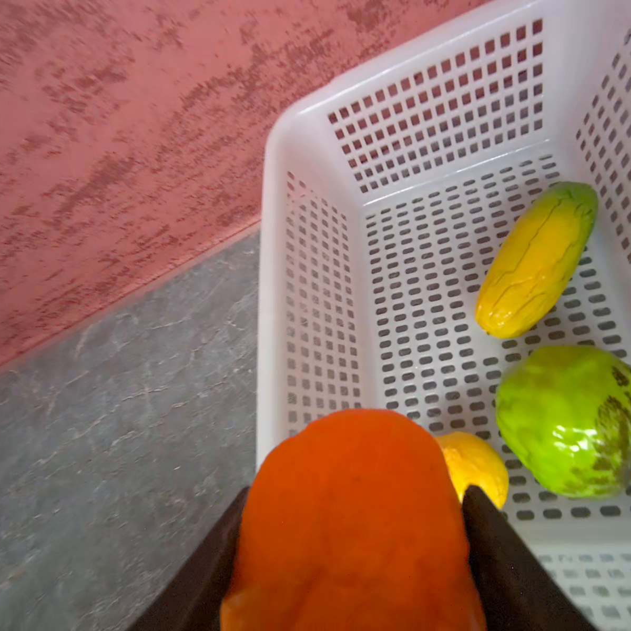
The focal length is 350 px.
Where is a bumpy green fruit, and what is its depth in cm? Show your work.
Location: (578, 408)
Endpoints: (539, 482), (606, 351)
Size in the image = sqrt((606 - 539)**2 + (482 - 351)**2) = 147 px
Real size ~ 7.2 cm
Distance from the camera = focal length * real size / size in the image = 350 * 7.2 / 147 = 17.1 cm
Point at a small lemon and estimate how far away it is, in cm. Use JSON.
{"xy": [476, 465], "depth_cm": 20.3}
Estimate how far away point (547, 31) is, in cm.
24.4
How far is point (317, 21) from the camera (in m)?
0.279
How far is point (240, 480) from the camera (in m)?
0.320
